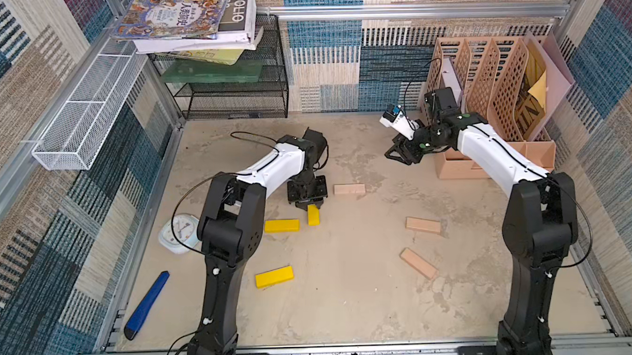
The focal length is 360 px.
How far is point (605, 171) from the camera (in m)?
0.881
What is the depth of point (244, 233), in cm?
57.0
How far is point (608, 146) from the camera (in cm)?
86.6
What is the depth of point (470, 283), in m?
0.869
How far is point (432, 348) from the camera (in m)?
0.793
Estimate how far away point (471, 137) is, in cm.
67.0
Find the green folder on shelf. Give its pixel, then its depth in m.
(174, 70), 1.014 m
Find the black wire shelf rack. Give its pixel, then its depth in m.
(201, 84), 1.162 m
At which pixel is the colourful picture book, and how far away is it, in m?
(155, 14), 0.830 m
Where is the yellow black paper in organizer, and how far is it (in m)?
(530, 106), 1.008 m
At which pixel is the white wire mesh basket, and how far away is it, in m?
(74, 134), 0.725 m
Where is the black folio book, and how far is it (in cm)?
(238, 31), 82.0 cm
